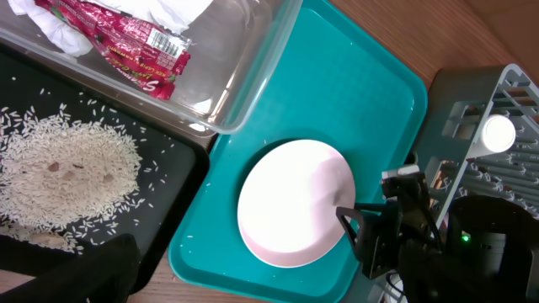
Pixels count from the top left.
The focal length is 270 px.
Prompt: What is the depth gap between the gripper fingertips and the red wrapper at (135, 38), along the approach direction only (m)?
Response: About 0.216 meters.

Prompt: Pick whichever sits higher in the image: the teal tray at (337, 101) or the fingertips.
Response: The teal tray at (337, 101).

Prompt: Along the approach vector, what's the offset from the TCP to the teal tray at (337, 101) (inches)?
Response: About 13.0 inches.

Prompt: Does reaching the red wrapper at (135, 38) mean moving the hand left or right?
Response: Left.

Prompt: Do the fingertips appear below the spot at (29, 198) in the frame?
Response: Yes.

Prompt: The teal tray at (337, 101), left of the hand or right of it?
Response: Right.

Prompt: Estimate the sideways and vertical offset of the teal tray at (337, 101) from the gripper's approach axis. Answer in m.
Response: 0.099 meters right, 0.039 meters down.

